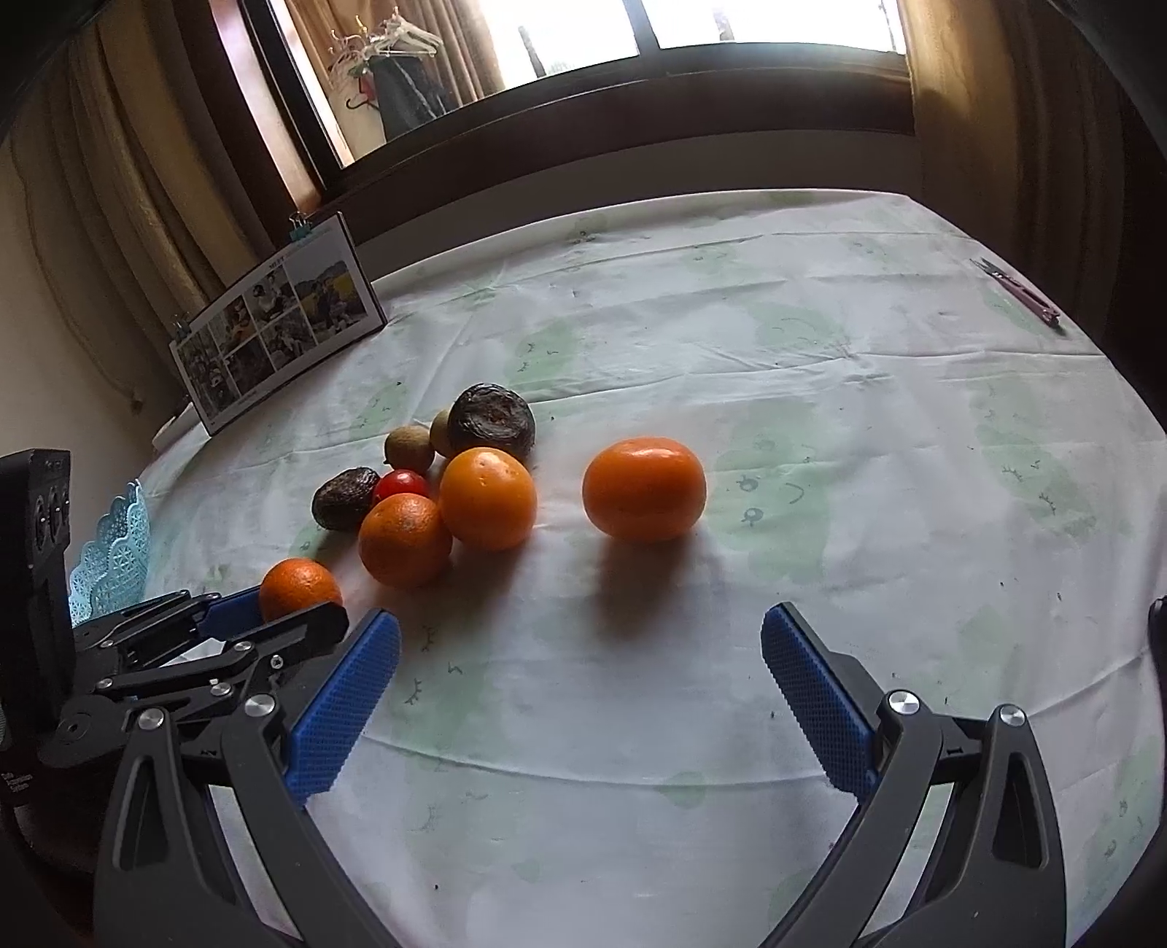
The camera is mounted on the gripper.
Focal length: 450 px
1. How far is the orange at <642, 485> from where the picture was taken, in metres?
The orange at <642, 485> sits 0.139 m from the camera.
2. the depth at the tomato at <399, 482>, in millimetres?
The distance from the camera to the tomato at <399, 482> is 192 mm.
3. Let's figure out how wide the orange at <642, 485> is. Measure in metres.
Edge to edge, the orange at <642, 485> spans 0.041 m.
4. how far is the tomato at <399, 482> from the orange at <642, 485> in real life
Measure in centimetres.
From the orange at <642, 485> to the tomato at <399, 482> it is 11.5 cm.
